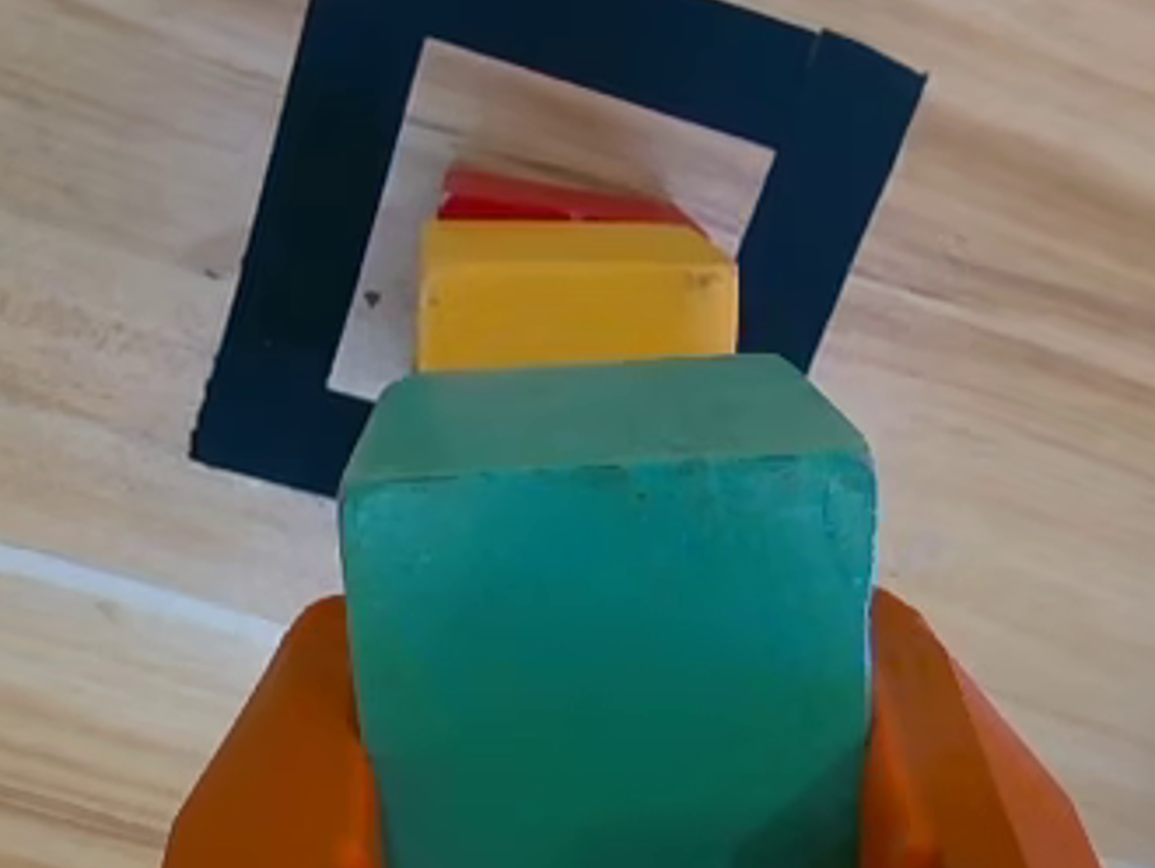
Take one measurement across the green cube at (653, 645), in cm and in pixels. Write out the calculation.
True size ~ 4.2 cm
Opposite edges: (354, 661), (868, 634)
Apparent size = sqrt((868 - 354)**2 + (661 - 634)**2) = 515 px
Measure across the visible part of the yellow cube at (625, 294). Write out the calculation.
True size ~ 3.7 cm
Opposite edges: (421, 294), (736, 294)
Apparent size = 736 - 421 = 315 px
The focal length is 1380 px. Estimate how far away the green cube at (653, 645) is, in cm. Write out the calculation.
Depth = focal length * true size / apparent size = 1380 * 4.2 / 515 = 11.3 cm
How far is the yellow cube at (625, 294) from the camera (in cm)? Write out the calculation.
Depth = focal length * true size / apparent size = 1380 * 3.7 / 315 = 16.2 cm
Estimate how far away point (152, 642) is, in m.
0.265
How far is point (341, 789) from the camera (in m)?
0.111
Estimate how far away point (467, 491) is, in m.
0.109
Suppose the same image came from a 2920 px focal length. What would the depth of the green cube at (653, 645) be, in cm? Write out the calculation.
Depth = focal length * true size / apparent size = 2920 * 4.2 / 515 = 23.8 cm
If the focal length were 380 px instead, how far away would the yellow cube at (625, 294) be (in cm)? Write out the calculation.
Depth = focal length * true size / apparent size = 380 * 3.7 / 315 = 4.5 cm
